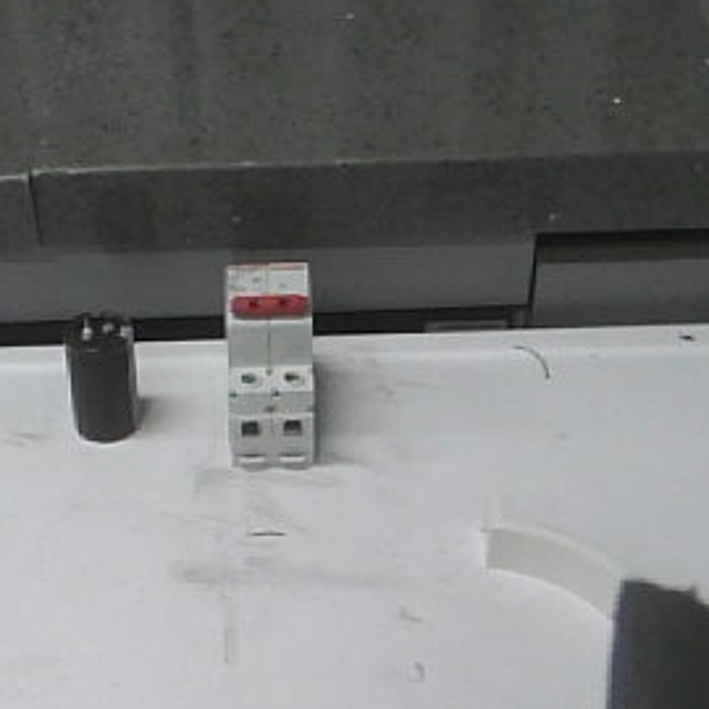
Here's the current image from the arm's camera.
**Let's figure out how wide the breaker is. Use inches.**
approx. 1.3 in

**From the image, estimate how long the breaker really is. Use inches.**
approx. 3.3 in

